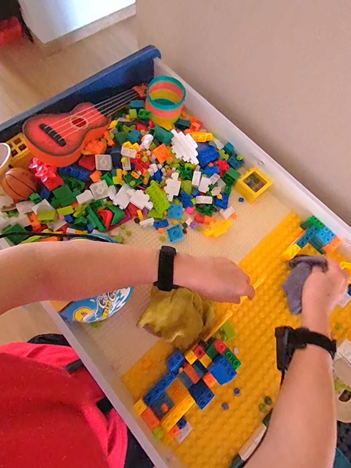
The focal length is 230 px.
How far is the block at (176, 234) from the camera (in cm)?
51.4
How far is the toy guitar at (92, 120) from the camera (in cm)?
51.9
